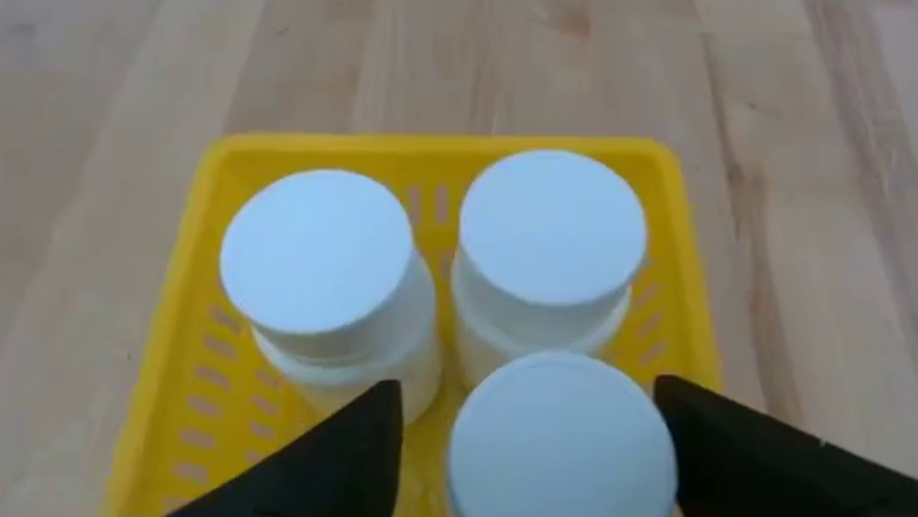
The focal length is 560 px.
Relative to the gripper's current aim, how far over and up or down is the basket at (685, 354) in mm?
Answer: 33 millimeters to the right, 7 millimeters up
